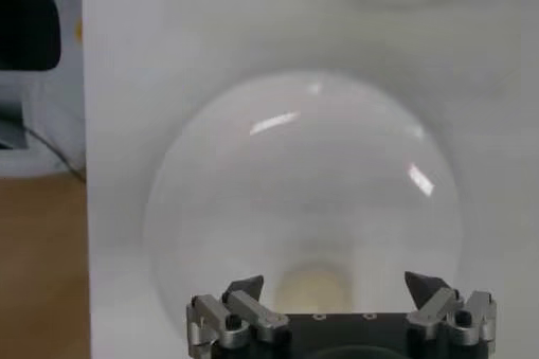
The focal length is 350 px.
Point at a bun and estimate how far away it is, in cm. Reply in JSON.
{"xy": [315, 289], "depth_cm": 36.2}
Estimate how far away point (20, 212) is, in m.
1.01
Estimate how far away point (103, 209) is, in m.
0.33
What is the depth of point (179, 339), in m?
0.34
